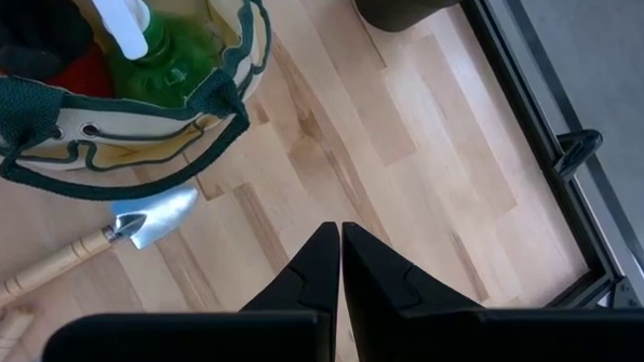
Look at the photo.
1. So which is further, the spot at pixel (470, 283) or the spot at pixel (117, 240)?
spot at pixel (470, 283)
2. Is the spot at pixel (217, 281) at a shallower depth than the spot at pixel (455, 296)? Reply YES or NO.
NO
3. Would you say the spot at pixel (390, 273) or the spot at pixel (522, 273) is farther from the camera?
spot at pixel (522, 273)
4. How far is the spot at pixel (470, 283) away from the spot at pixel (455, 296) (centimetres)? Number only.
36.2
